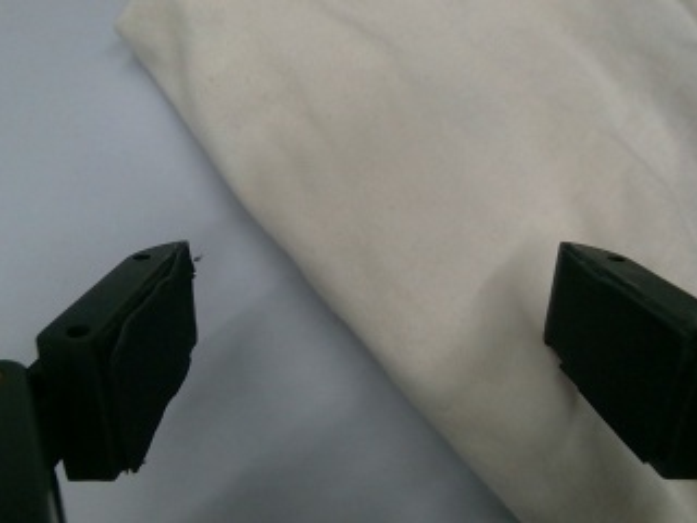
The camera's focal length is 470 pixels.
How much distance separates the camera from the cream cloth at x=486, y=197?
Somewhere near 12.9 cm.
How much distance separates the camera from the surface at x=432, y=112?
Somewhere near 13.8 cm.
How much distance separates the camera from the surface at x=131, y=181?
Somewhere near 12.5 cm.
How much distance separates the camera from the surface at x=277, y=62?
Somewhere near 13.7 cm.
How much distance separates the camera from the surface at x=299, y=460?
Somewhere near 10.6 cm.
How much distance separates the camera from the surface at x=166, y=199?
Somewhere near 12.4 cm.
